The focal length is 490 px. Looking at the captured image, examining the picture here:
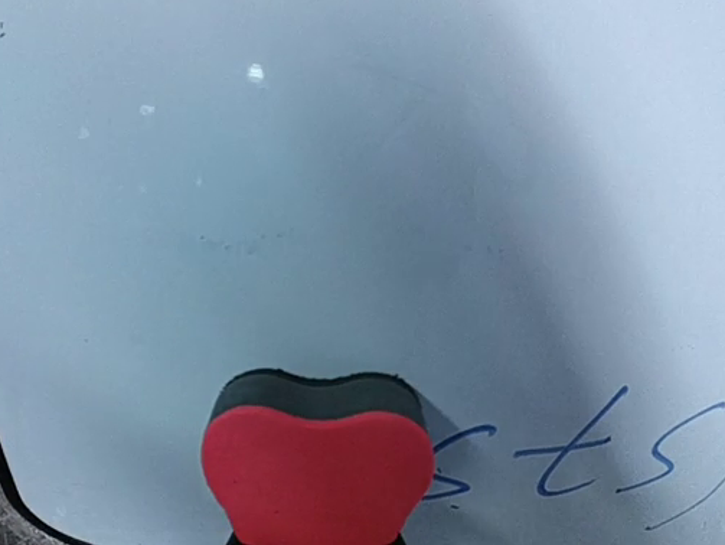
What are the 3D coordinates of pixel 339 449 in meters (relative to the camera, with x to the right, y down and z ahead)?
(-0.003, 0.027, 0.073)

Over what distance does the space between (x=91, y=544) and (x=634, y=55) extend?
0.611 feet

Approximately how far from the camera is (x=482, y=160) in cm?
7.2

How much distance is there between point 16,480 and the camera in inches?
4.23

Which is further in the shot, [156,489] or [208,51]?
[156,489]

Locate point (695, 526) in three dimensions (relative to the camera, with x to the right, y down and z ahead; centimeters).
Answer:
(12.3, 8.9, 13.5)

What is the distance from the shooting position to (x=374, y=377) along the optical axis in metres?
0.09

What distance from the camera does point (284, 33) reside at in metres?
0.06

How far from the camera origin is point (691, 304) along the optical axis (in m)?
0.09

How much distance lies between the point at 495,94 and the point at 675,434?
99mm

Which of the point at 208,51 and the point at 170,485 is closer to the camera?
the point at 208,51

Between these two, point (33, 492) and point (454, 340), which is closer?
point (454, 340)

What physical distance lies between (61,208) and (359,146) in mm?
49

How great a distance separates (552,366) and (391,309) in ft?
0.12

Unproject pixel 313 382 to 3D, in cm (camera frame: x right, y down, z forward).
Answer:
(-0.9, 2.0, 8.7)

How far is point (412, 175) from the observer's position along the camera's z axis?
0.237 feet

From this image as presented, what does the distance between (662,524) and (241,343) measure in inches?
5.83

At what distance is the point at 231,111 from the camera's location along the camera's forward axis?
2.59 inches

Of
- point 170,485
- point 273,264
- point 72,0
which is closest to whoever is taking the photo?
point 72,0

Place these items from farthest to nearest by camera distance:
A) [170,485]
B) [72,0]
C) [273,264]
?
[170,485]
[273,264]
[72,0]

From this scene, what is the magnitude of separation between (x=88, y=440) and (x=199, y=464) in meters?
0.03

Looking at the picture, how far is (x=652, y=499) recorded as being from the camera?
0.12 meters

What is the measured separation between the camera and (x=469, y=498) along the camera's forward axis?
4.33 inches
